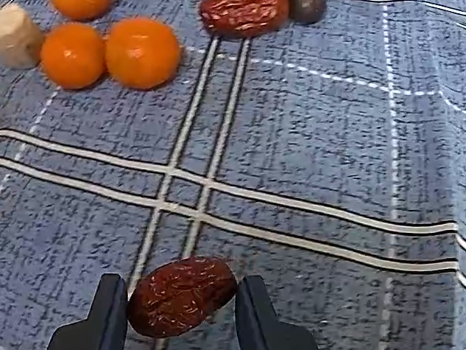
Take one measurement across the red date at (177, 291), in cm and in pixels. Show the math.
True span ≈ 1.9 cm
Opposite edges: (163, 265), (197, 327)
Span in pixels = √((197 - 163)² + (327 - 265)²) = 71 px
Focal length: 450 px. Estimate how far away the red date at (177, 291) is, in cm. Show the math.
Depth = focal length × true span / span in pixels = 450 × 1.9 / 71 = 12.0 cm
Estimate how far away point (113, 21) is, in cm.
23.3
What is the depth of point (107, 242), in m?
0.16
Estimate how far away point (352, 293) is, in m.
0.14
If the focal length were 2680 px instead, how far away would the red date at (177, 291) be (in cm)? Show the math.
Depth = focal length × true span / span in pixels = 2680 × 1.9 / 71 = 71.7 cm
